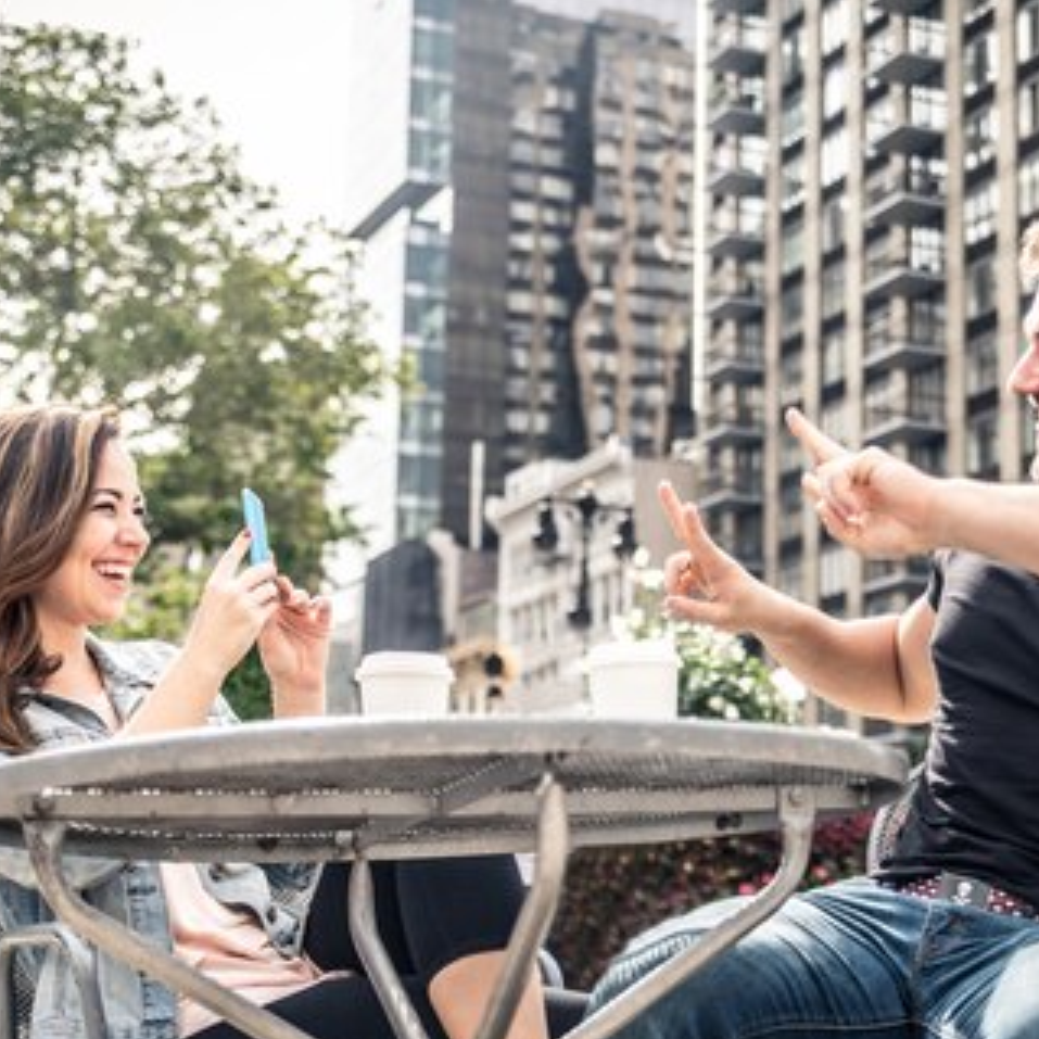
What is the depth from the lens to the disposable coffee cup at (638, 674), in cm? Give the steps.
Edge pixels: (585, 677), (679, 677)
Physical size parallel to the image plane ≈ 9.6 cm
Size in the image = 679 - 585 = 94 px
Focal length ≈ 2200 px
Depth = focal length · physical size / size in the image = 2200 · 9.6 / 94 = 224.7 cm
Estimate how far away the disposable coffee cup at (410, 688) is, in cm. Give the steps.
Edge pixels: (355, 680), (454, 680)
Physical size parallel to the image plane ≈ 10.7 cm
Size in the image = 454 - 355 = 99 px
Depth = focal length · physical size / size in the image = 2200 · 10.7 / 99 = 237.8 cm
